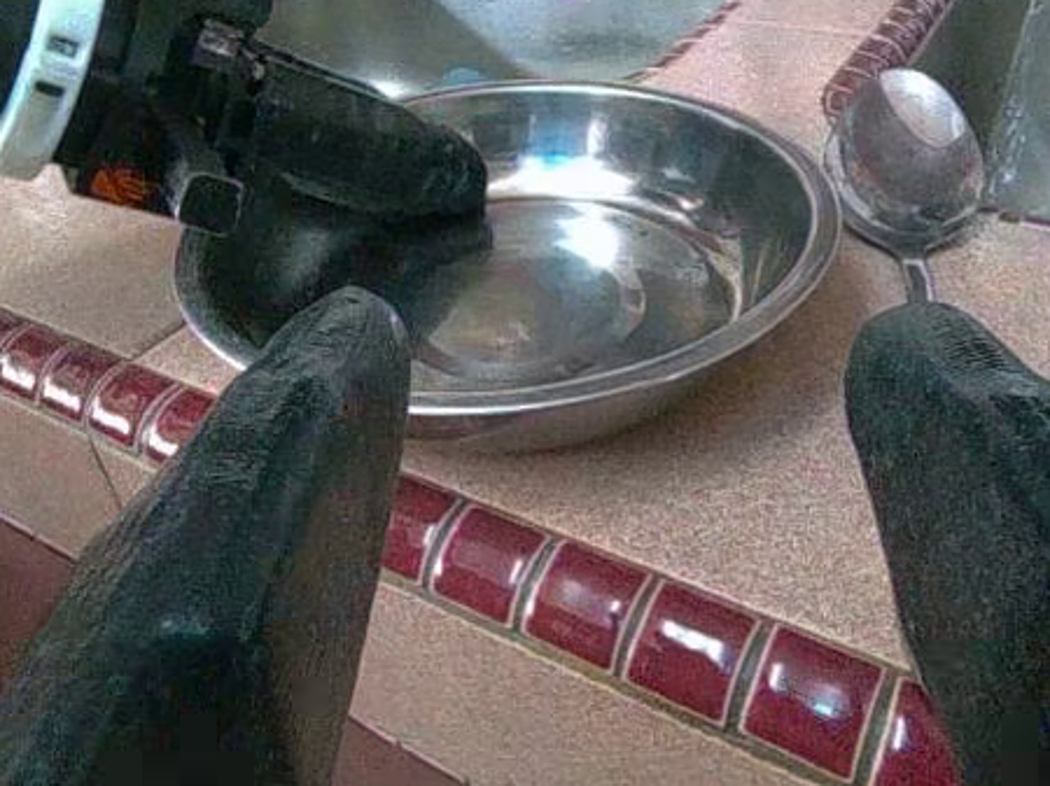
Input: Estimate the spoon at column 904, row 157's real width, not how big it looks in the image. I need it in mm.
Output: 41
Input: Estimate how far from the lens the spoon at column 904, row 157 is. I need it in mm.
Output: 243
